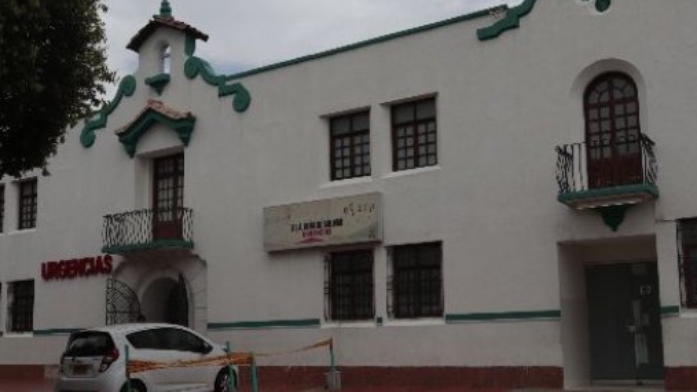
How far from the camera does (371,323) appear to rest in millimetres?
18852

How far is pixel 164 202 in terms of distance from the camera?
22.8 m

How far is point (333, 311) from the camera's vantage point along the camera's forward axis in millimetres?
19576

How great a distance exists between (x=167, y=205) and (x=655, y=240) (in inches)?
465

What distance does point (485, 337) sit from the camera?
683 inches

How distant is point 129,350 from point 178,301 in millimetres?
8240

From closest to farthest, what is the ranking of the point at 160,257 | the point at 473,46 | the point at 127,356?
the point at 127,356
the point at 473,46
the point at 160,257

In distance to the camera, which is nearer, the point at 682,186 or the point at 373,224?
the point at 682,186

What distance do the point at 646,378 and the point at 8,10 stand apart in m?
12.6

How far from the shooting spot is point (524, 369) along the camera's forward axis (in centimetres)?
1689

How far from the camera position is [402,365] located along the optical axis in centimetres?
1828

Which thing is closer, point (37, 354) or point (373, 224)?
point (373, 224)

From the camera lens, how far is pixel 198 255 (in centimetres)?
2143

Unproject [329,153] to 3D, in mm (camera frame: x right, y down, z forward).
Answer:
(-424, -932, 20091)

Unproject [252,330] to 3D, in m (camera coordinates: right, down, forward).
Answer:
(-2.15, 3.01, 20.47)

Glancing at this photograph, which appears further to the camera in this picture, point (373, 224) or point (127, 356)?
point (373, 224)

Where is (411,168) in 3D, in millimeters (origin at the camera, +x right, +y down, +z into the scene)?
(1297, -565, 18929)

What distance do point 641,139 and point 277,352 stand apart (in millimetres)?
8838

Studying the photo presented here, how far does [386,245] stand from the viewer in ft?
61.8

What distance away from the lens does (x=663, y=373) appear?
1679 cm

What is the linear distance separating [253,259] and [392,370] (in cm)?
430

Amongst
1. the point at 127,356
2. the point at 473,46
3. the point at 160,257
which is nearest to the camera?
the point at 127,356

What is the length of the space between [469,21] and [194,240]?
8.20m
